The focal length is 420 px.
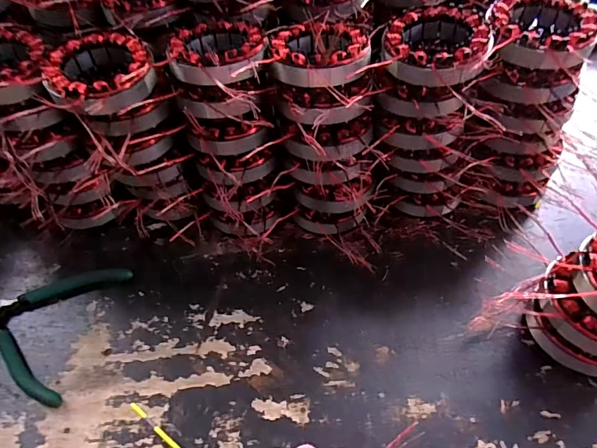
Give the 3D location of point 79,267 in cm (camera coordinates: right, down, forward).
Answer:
(-23.1, 4.6, 43.9)

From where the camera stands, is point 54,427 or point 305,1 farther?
point 305,1

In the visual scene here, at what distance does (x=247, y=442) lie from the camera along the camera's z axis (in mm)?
319

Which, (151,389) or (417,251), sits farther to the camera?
(417,251)

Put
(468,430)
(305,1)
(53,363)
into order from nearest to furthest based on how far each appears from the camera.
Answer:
(468,430), (53,363), (305,1)

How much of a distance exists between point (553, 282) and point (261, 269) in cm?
25.9

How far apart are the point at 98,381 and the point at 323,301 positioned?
208mm

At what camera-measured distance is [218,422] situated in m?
0.329

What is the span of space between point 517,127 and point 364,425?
29.5cm

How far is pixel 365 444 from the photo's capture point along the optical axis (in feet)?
1.031

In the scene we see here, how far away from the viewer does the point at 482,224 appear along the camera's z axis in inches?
17.74

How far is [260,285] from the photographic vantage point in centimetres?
41.6

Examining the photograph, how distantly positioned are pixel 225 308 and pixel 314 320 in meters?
0.086

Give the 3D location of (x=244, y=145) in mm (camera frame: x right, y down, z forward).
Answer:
(-51, -74, 394)

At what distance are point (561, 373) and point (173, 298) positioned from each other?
0.350 m

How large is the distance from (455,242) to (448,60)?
19.3cm

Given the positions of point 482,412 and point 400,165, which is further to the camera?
point 400,165

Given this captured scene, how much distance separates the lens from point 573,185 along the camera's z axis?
477 mm

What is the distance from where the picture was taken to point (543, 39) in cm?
32.8

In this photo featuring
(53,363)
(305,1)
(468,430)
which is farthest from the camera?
(305,1)

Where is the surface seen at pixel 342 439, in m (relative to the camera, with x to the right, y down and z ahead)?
(0.033, 0.164, 0.317)

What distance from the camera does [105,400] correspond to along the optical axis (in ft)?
1.122

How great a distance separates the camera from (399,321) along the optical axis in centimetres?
38.5
